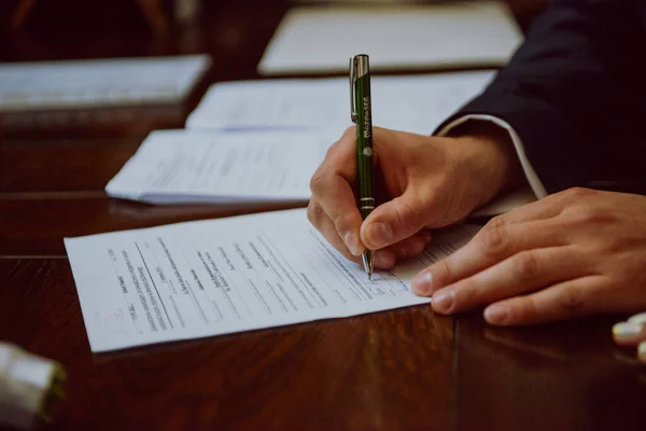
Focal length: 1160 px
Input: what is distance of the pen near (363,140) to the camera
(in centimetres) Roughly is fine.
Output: 70
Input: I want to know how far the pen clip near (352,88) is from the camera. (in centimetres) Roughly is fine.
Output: 71
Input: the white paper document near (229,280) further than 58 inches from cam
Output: No.
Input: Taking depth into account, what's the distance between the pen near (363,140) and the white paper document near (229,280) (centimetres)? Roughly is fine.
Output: 12
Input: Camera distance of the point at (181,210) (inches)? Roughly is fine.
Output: 32
